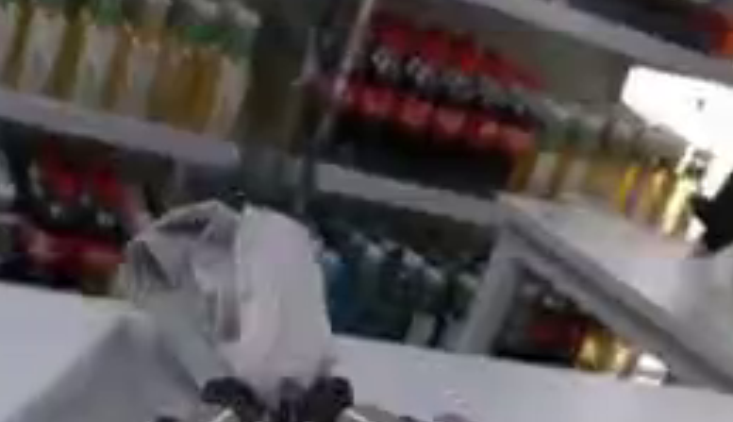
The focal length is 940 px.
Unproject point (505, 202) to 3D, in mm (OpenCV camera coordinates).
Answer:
(203, -15, 1473)

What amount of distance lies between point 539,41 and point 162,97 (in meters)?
0.96

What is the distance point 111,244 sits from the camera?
4.595 feet

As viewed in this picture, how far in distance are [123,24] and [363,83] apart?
40.6 centimetres

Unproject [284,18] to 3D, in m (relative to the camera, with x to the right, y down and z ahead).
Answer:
(-0.128, -0.293, 1.407)

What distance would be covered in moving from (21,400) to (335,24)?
91.2 centimetres

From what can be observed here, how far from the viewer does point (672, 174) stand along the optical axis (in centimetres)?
187.7

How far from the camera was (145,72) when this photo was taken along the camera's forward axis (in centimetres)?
133.3

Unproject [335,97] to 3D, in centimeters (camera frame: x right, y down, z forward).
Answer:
(-5.0, -16.4, 135.1)

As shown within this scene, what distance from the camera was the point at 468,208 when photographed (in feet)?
5.40

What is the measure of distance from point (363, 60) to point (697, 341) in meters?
0.65

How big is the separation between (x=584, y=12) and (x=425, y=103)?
379 mm

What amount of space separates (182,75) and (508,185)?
0.65 m

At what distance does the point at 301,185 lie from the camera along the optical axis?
1404mm

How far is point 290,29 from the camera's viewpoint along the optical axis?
4.552 feet

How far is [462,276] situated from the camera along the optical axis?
1.75m

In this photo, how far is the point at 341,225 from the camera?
1.70 meters

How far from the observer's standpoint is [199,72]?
1380 millimetres
